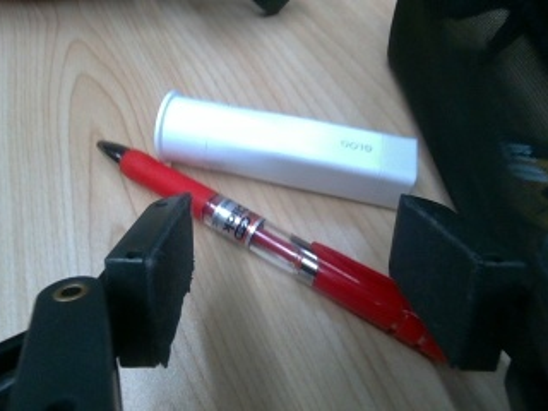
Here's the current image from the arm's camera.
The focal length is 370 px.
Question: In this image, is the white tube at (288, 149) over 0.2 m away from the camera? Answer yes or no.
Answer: No

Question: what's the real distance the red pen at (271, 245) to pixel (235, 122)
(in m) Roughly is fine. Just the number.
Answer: 0.04

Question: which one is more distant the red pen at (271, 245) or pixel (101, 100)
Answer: pixel (101, 100)

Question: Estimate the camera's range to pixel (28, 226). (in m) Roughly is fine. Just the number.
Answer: 0.13

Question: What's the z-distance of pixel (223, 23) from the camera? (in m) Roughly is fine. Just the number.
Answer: 0.20

